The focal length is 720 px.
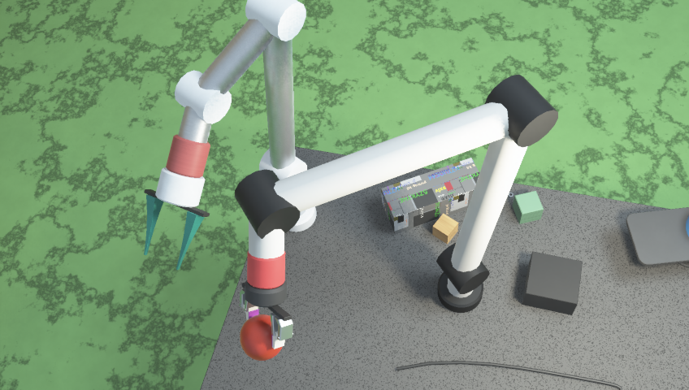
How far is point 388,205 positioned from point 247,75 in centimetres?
133.3

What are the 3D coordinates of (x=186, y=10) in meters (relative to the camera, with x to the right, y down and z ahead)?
(-0.613, -0.714, 2.783)

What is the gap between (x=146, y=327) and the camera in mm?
2127

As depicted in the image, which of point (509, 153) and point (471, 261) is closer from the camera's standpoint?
point (509, 153)

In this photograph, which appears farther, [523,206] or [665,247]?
[523,206]

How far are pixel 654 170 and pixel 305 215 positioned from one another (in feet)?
4.307

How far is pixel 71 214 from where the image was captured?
2352mm

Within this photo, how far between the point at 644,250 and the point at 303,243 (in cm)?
65.1

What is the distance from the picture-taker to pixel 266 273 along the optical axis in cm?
98.8

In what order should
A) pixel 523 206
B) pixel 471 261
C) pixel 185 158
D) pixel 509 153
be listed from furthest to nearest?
pixel 523 206
pixel 471 261
pixel 185 158
pixel 509 153

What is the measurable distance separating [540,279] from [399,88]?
1.300 m

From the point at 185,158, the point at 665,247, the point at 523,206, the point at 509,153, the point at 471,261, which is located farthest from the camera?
the point at 523,206

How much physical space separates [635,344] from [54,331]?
164.0cm

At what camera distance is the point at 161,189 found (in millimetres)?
1146

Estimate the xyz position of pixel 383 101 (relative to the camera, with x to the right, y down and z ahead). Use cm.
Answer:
(13.6, -32.4, 247.4)

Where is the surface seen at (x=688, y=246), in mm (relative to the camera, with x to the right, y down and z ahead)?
(624, 94, 1301)

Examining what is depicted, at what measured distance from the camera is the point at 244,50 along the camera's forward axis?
1.080 m

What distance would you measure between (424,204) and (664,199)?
44.50 inches

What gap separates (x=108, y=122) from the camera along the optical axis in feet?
8.321

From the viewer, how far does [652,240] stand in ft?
4.307

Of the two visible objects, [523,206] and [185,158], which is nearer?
[185,158]

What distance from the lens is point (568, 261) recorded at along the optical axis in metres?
1.335

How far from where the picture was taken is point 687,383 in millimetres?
1259
